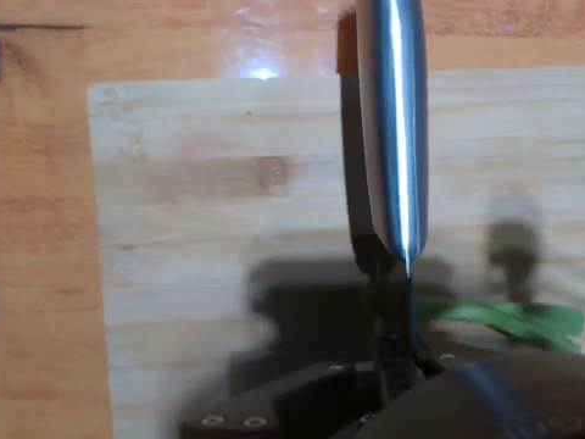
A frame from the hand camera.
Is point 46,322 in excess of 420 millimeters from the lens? no
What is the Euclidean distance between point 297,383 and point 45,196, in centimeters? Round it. 15 centimeters
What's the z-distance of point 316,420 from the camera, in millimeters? 125 millimeters
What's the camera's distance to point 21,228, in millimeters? 230 millimeters
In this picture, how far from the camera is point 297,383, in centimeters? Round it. 13 centimeters
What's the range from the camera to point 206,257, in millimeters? 209 millimeters
